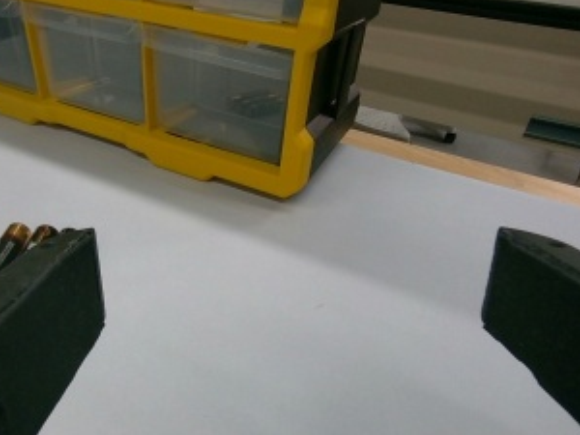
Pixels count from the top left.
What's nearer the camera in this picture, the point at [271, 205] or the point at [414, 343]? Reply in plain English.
The point at [414, 343].
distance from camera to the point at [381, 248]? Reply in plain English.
Maybe 28.0 cm.
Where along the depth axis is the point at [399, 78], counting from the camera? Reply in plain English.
134.0 cm or so.
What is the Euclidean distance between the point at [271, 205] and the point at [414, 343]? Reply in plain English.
Approximately 13.8 cm.
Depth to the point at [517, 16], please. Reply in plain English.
Approximately 90.2 cm.
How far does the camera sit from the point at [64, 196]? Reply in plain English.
Approximately 28.2 cm.
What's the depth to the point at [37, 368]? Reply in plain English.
It's 6.3 cm away.
